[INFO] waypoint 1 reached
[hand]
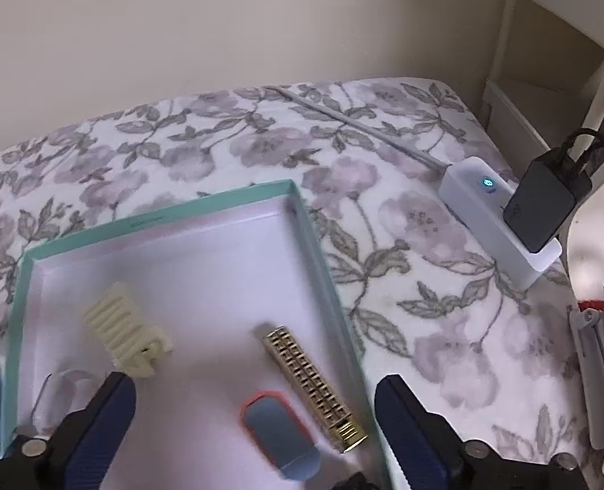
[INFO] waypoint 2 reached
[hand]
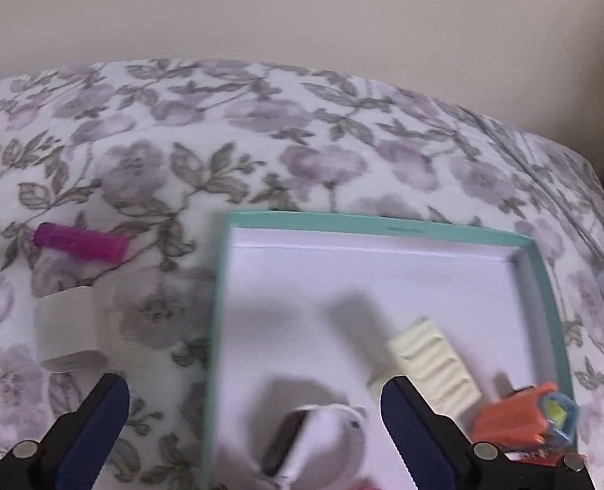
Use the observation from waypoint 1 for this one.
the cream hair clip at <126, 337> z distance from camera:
6 inches.
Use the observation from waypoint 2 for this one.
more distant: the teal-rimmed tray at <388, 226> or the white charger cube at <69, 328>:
The teal-rimmed tray.
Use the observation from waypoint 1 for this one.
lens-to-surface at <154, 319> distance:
9 inches.
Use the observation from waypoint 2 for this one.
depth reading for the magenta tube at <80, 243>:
8 inches.
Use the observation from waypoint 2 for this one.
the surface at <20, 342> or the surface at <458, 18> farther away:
The surface at <458, 18>.
